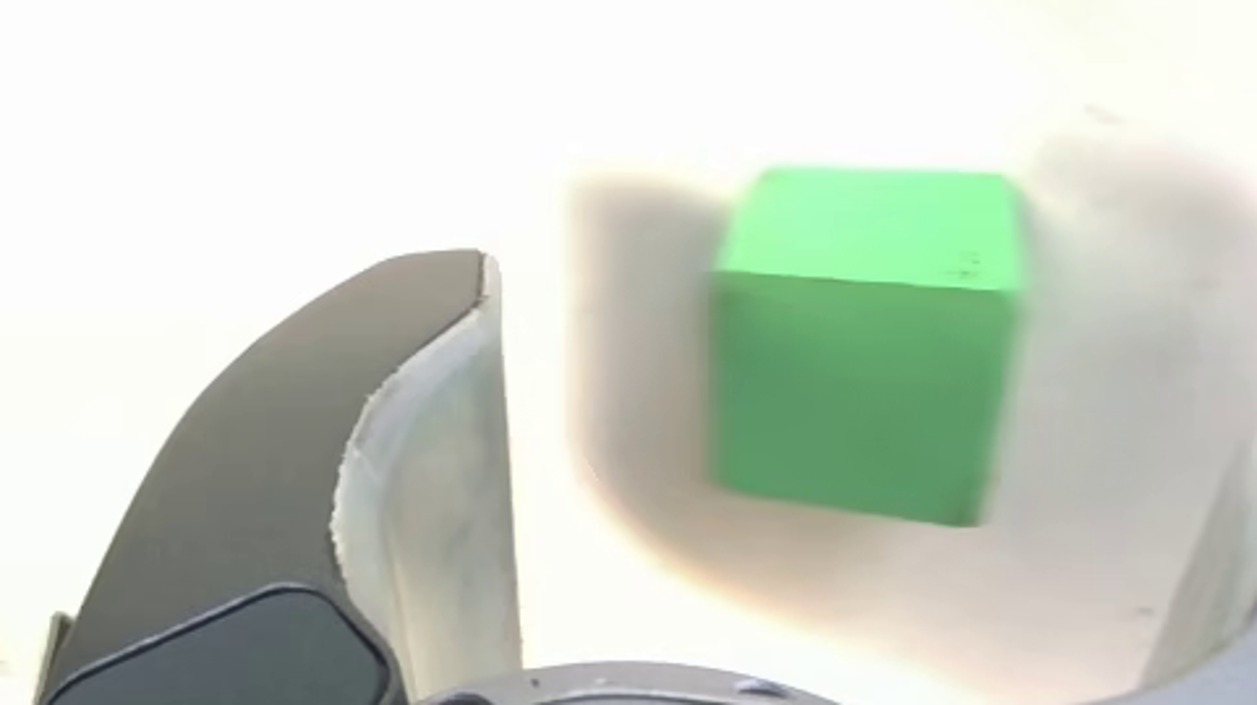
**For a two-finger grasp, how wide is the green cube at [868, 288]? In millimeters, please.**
40 mm, roughly.

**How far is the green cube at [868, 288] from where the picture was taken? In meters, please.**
The green cube at [868, 288] sits about 0.139 m away.

